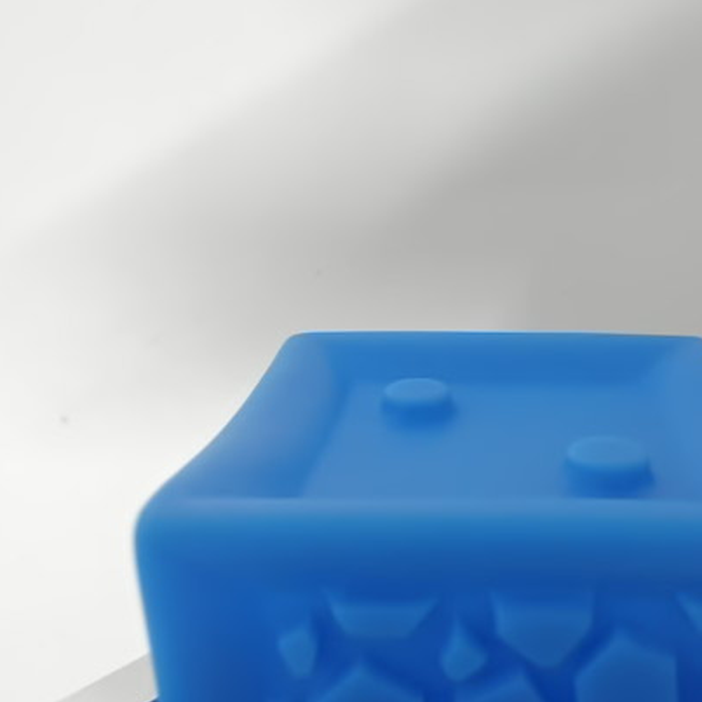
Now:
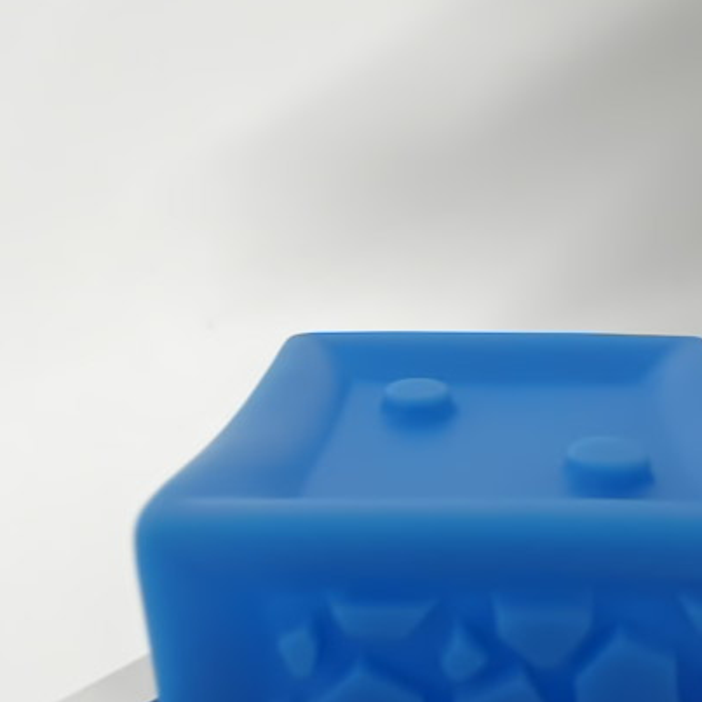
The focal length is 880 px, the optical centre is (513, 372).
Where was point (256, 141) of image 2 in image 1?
[127, 146]
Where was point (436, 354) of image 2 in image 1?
moved
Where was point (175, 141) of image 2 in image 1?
[5, 146]
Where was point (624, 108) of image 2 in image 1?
[680, 95]
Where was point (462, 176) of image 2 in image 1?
[436, 197]
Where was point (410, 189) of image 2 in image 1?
[359, 215]
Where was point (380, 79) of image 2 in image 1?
[311, 51]
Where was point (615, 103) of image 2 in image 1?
[667, 87]
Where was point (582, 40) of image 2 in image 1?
out of view
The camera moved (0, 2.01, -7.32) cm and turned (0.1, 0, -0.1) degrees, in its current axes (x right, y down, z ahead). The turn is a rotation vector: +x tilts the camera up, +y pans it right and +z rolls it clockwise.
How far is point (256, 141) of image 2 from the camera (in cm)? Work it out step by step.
Match in image 1: (127, 146)
Lens distortion: small
With the camera's turn undone = (127, 146) rotated by (-0.1, 0, 0.1) degrees = (128, 147)
Shift in x = 128 - 256 = -128 px
Pixels from centre = 128 - 513 = -385 px
Depth = (focal length × move right - pixels from centre × move ahead) / shift = (880 × 0 - (-385) × (-7.32)) / (-128) = (0 - 2818.2) / (-128) = -2818.2 / (-128) = 22.0 cm
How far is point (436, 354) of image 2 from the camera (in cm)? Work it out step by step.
Match in image 1: it moved, so can't triangulate
Depth by eye ≈ 10.5 cm
